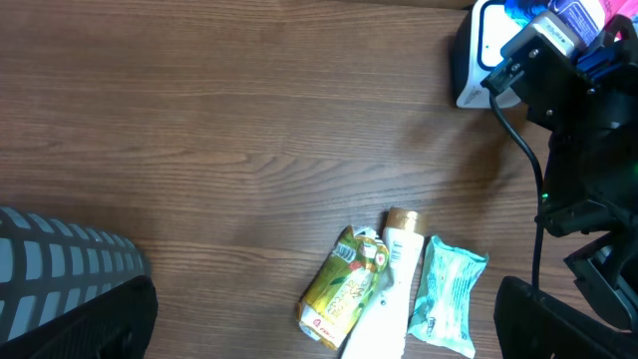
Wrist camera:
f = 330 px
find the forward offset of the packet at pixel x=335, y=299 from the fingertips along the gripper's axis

19.4 cm.

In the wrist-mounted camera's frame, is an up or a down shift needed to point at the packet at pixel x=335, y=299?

Down.

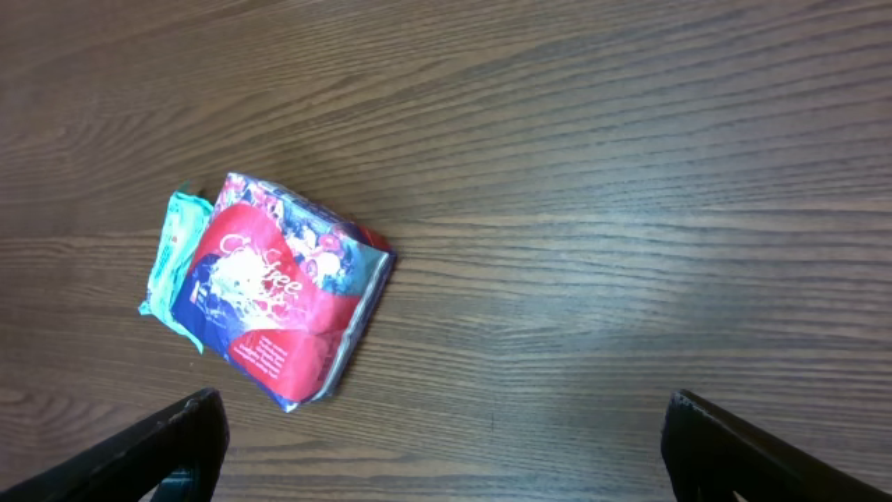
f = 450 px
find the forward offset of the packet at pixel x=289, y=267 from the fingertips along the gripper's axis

18.7 cm.

